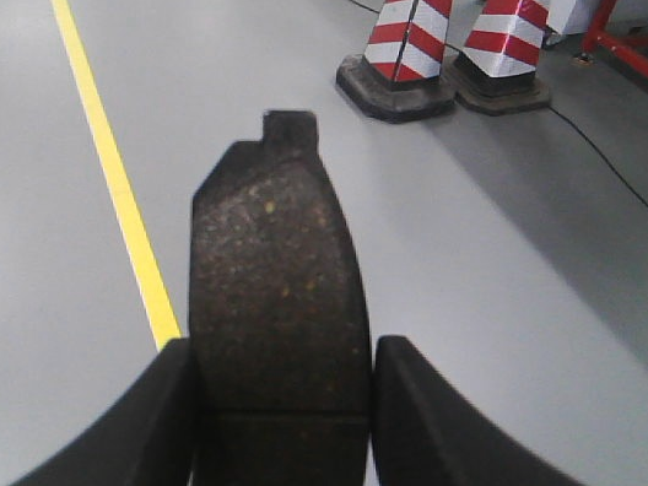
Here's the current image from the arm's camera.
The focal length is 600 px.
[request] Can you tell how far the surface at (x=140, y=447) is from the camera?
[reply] 8 cm
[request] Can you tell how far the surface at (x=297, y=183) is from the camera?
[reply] 13 cm
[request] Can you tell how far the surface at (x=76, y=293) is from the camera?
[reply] 133 cm
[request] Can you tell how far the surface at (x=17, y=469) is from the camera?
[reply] 105 cm
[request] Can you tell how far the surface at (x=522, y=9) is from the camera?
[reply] 202 cm
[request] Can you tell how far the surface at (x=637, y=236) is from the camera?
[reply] 180 cm
